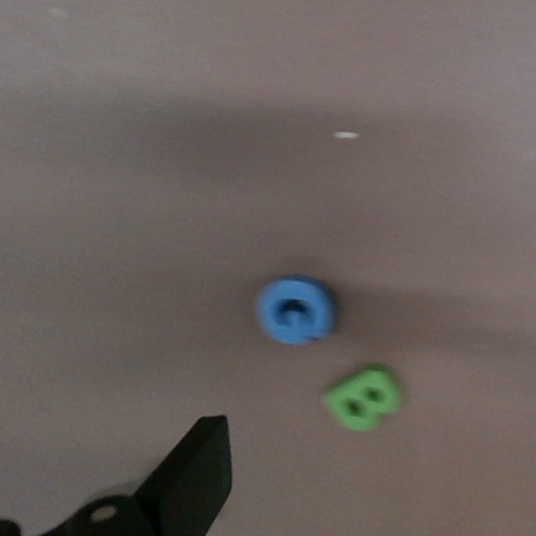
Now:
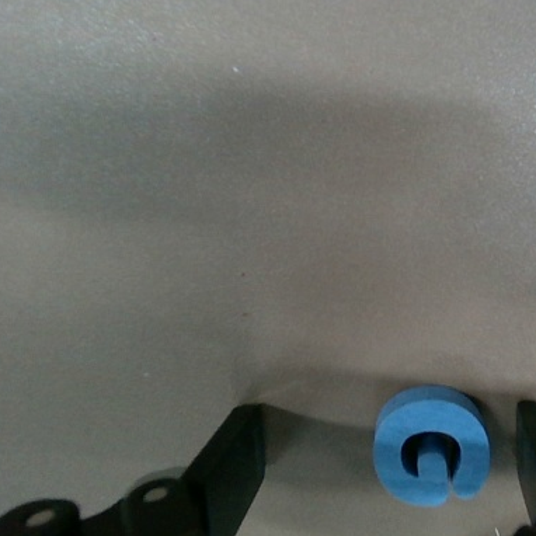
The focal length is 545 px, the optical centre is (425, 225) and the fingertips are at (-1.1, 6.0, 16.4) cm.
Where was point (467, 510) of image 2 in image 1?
[321, 347]
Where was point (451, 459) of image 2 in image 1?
[307, 317]
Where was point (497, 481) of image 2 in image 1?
[340, 332]
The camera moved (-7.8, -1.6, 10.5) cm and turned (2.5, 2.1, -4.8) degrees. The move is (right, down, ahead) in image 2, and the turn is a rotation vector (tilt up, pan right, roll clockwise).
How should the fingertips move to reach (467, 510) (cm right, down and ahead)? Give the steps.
Match in image 1: (321, 347)
Lens distortion: small
With the camera's turn undone = (321, 347) rotated by (-2.5, -2.1, 4.8) degrees = (288, 363)
Disparity in x = 288 - 467 = -179 px
Pixels from centre = 288 - 425 = -137 px
Depth = (focal length * move right - pixels from centre * move ahead) / disparity = (545 * (-7.8) - (-137) * 10.5) / (-179) = (-4251 - (-1438.5)) / (-179) = -2812.5 / (-179) = 15.7 cm
Right of the camera = (x - centre x) * depth / focal length = (467 - 425) * 15.7 / 545 = 1.2 cm
Down from the camera = (y - centre y) * depth / focal length = (510 - 225) * 15.7 / 545 = 8.2 cm
Offset = (right, down, depth) - fingertips = (1.2, 8.2, 15.7) - (-1.1, 6.0, 16.4) = (2.3, 2.2, -0.7) cm
Is that point where the fingertips would close? no
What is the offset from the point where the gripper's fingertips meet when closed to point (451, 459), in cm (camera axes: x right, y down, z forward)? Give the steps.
Match in image 1: (307, 317)
Lens distortion: small
With the camera's turn undone = (307, 317) rotated by (-2.5, -2.1, 4.8) degrees = (276, 331)
Disparity in x = 276 - 451 = -175 px
Pixels from centre = 276 - 425 = -149 px
Depth = (focal length * move right - pixels from centre * move ahead) / disparity = (545 * (-7.8) - (-149) * 10.5) / (-175) = (-4251 - (-1564.5)) / (-175) = -2686.5 / (-175) = 15.4 cm
Right of the camera = (x - centre x) * depth / focal length = (451 - 425) * 15.4 / 545 = 0.7 cm
Down from the camera = (y - centre y) * depth / focal length = (459 - 225) * 15.4 / 545 = 6.6 cm
Offset = (right, down, depth) - fingertips = (0.7, 6.6, 15.4) - (-1.1, 6.0, 16.4) = (1.8, 0.6, -1.0) cm
Is that point where the fingertips would close? yes
